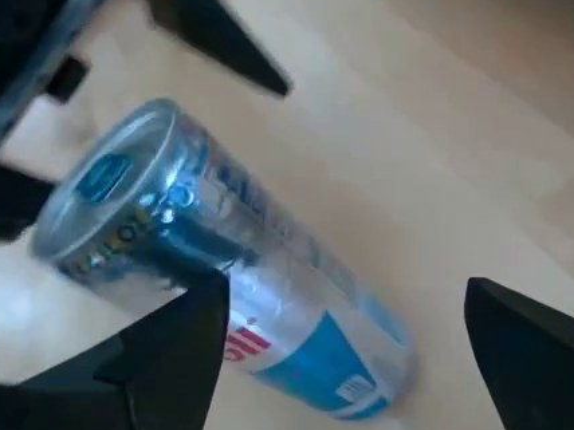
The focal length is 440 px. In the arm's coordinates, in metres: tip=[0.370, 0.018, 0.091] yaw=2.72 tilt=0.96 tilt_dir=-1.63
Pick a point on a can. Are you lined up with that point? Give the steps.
Can: at (240, 296)
Going straight down, the gripper lands at: (430, 369)
Error right in the picture ≈ -0.029 m
Error up in the picture ≈ 0.004 m
Picture right, in the arm's axes = (cos(yaw), sin(yaw)) = (cos(2.72), sin(2.72)) = (-0.912, 0.409)
Picture up, in the arm's axes = (-sin(yaw), cos(yaw)) = (-0.409, -0.912)
Move = error right × picture right + error up × picture up = -0.029 × (-0.912, 0.409) + 0.004 × (-0.409, -0.912) = (0.025, -0.016) m
Target = tip + move = (0.370, 0.018) + (0.025, -0.016) = (0.395, 0.002) m
Distance to move = √(0.025² + (-0.016)²) = 0.030 m
Lined up (within 0.02 m)? 0.030 ≥ 0.02, so no
